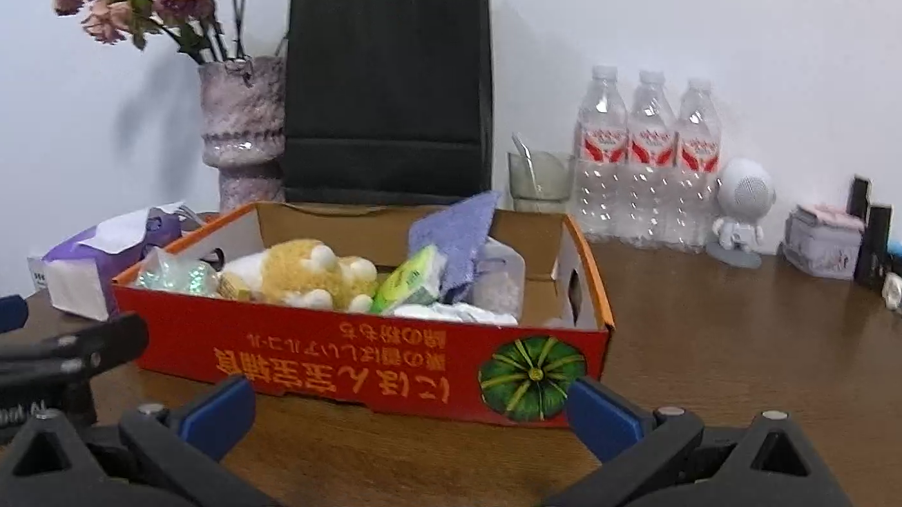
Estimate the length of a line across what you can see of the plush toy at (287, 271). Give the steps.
Physical size ≈ 11.8 cm
Opposite edges: (225, 265), (376, 280)
Size in the image = √((376 - 225)² + (280 - 265)²) = 152 px
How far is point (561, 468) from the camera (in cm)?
23.2
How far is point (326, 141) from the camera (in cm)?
56.6
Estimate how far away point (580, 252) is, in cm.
35.2
